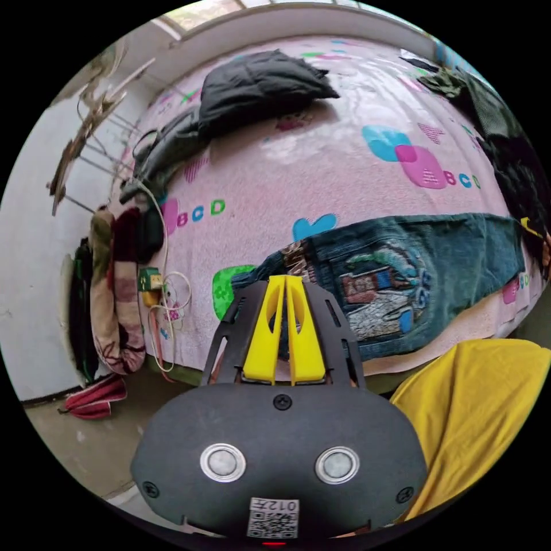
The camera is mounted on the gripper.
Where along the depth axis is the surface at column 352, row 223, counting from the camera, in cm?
25.5
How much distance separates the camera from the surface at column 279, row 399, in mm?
49
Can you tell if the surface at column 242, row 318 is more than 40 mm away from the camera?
Yep
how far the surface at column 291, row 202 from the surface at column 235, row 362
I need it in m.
0.289
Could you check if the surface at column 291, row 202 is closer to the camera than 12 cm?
Nope
